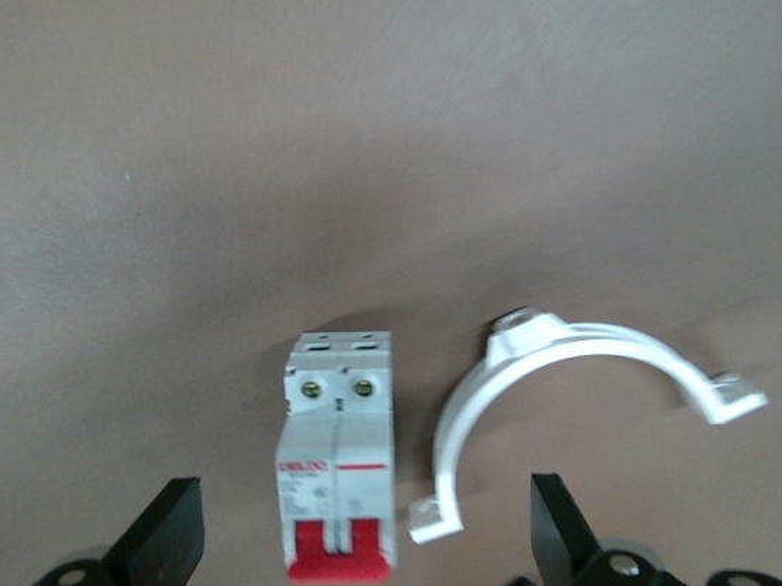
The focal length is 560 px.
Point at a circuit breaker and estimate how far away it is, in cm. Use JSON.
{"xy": [334, 459], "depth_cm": 17.3}
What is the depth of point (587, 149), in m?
0.21
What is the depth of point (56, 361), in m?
0.23
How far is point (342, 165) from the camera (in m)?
0.21
